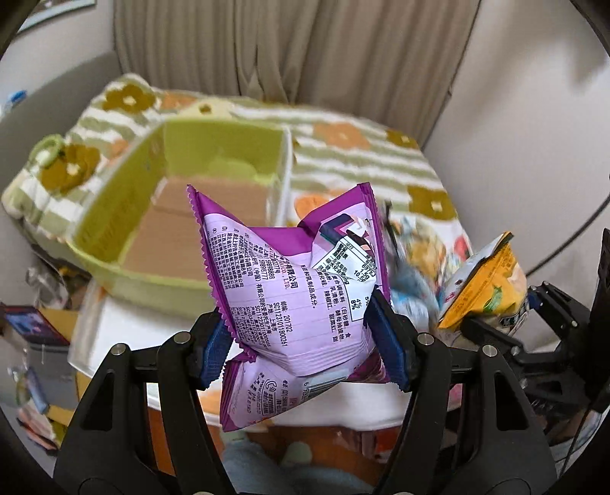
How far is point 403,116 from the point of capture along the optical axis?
4.115 feet

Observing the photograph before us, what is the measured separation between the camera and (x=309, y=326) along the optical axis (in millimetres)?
78

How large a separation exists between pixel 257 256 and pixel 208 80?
4.981 feet

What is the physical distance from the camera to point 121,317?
0.23 m

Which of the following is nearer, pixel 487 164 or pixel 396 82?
pixel 487 164

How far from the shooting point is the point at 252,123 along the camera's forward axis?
377 millimetres

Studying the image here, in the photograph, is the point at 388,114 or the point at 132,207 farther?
the point at 388,114

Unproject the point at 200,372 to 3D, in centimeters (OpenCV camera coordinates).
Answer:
(-3.3, 4.5, 6.0)

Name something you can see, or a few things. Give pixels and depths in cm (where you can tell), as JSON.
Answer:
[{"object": "striped floral cloth", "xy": [354, 160], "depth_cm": 91.2}, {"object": "floor", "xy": [327, 449]}, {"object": "green open box", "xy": [126, 182], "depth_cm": 27.0}, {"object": "purple snack packet", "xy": [293, 289], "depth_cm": 8.2}, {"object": "round white table", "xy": [126, 323], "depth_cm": 23.0}]

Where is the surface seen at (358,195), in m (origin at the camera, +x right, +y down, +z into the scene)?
(0.033, -0.023, 0.136)

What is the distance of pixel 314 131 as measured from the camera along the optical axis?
3.235 ft

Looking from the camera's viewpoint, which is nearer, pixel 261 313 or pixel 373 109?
pixel 261 313

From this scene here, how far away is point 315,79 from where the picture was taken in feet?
3.69

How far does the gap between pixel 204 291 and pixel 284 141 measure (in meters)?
0.29

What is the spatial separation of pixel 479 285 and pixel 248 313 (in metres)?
0.15

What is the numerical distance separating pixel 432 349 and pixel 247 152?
0.42m

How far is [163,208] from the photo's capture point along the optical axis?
0.36 m

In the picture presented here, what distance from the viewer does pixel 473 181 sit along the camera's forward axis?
2.862ft
